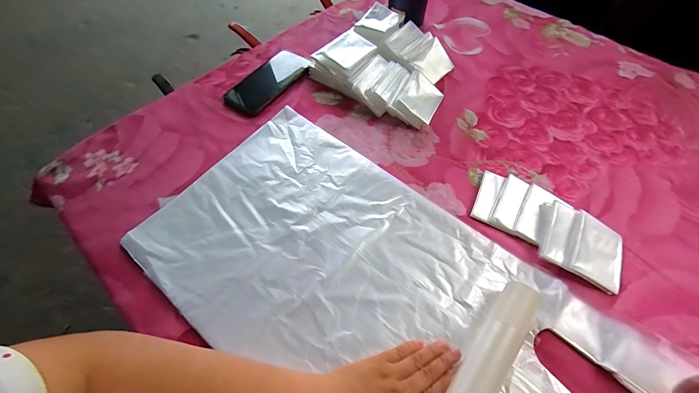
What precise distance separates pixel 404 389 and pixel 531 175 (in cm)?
34.6

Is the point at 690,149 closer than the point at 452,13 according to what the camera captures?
Yes

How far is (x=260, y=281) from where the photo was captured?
37.3cm

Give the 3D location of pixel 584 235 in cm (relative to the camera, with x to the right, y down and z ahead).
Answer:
(29.8, 4.9, 39.2)

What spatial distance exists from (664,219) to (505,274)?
9.88 inches

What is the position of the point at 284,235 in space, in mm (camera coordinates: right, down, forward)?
(-85, 51, 403)

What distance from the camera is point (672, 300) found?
0.366m

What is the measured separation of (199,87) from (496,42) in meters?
0.566

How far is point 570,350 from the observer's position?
339mm

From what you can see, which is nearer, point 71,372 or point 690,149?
point 71,372

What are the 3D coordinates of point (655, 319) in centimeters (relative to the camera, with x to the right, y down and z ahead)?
(35.4, 14.2, 35.7)

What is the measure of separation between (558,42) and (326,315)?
2.222ft

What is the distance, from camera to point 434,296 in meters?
0.364

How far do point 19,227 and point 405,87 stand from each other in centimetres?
134.4

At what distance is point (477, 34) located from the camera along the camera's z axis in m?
0.628

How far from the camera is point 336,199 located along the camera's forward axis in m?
0.428

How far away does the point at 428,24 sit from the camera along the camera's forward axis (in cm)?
63.9

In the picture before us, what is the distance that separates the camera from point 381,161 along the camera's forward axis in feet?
1.545

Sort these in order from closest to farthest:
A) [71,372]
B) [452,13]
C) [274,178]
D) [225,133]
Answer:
[71,372], [274,178], [225,133], [452,13]

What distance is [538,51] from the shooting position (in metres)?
0.595

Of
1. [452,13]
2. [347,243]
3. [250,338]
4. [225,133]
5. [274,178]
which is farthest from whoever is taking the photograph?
[452,13]

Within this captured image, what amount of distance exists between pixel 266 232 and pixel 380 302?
0.558ft

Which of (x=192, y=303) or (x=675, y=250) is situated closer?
(x=192, y=303)
